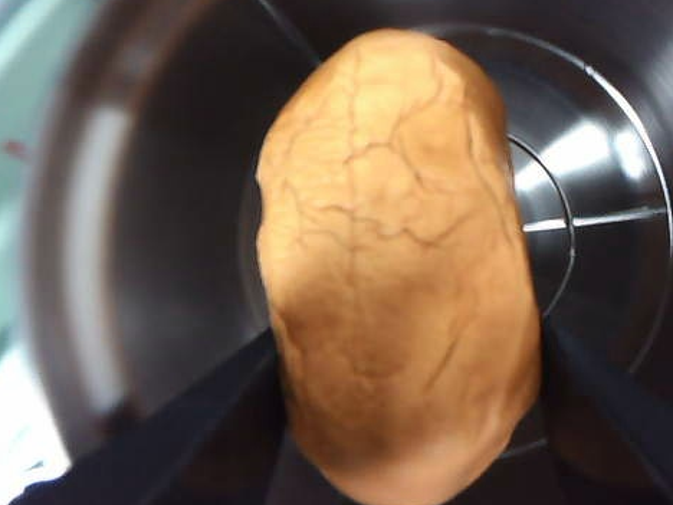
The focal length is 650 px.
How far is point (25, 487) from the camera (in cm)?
19.3
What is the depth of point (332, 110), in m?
0.12
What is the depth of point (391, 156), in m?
0.11
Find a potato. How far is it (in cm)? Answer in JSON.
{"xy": [391, 245], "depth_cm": 10.4}
